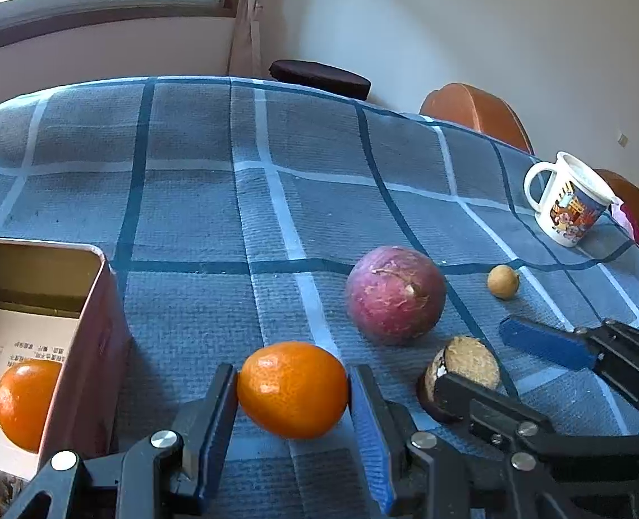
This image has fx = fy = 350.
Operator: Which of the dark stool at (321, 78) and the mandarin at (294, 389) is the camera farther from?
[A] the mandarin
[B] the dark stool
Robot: [B] the dark stool
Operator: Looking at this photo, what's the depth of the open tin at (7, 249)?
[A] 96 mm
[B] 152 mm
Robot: [A] 96 mm
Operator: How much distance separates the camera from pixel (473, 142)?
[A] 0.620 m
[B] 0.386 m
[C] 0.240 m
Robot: [B] 0.386 m
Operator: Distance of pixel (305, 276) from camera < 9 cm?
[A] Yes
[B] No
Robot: [B] No
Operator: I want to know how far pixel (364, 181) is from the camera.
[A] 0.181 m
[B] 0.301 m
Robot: [B] 0.301 m
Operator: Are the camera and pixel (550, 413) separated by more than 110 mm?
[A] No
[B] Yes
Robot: [B] Yes
